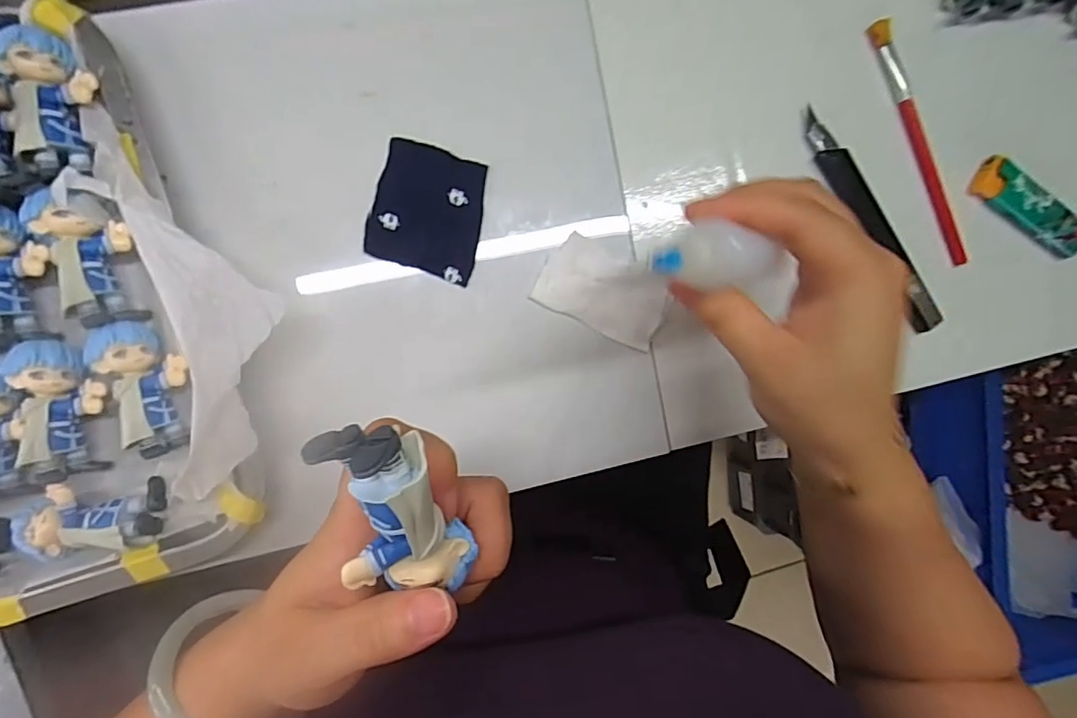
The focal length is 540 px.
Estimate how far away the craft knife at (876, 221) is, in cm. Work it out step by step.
Edge pixels: (803, 111), (934, 328)
Real span parallel to the image plane ~ 14.5 cm
Apparent span = sqrt((934 - 803)**2 + (328 - 111)**2) = 253 px
Distance from the camera = focal length * real span / apparent span = 540 * 14.5 / 253 = 30.9 cm
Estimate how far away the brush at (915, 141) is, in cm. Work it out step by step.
Edge pixels: (875, 20), (957, 266)
Real span parallel to the image plane ~ 14.9 cm
Apparent span = sqrt((957 - 875)**2 + (266 - 20)**2) = 259 px
Distance from the camera = focal length * real span / apparent span = 540 * 14.9 / 259 = 31.1 cm
